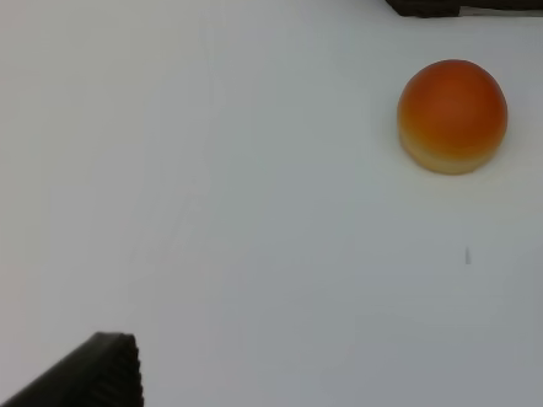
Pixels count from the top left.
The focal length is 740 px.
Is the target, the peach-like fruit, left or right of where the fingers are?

right

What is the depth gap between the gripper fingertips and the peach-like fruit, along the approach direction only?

~300 mm

